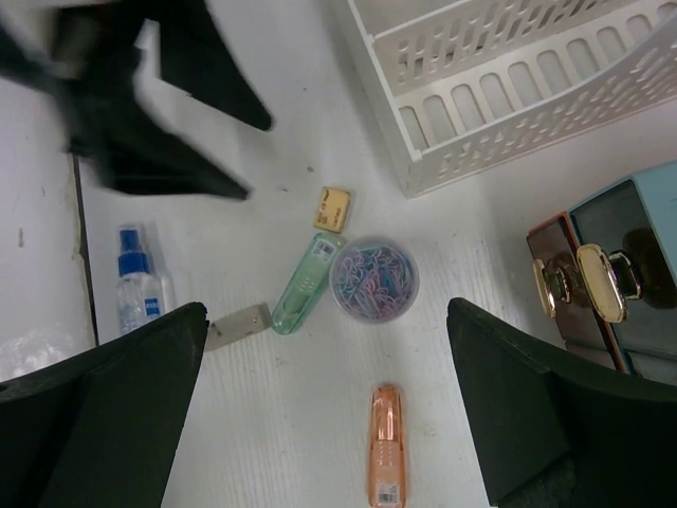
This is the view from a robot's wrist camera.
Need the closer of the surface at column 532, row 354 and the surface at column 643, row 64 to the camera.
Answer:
The surface at column 532, row 354, by the look of it.
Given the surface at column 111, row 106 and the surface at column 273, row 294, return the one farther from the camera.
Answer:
That's the surface at column 273, row 294.
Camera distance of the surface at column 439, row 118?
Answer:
I'd say 332 mm.
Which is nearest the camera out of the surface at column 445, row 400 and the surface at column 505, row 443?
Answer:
The surface at column 505, row 443 is nearer.
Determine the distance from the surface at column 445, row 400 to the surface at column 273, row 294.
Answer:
~154 mm
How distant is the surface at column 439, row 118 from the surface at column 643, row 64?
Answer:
Just about 137 mm.
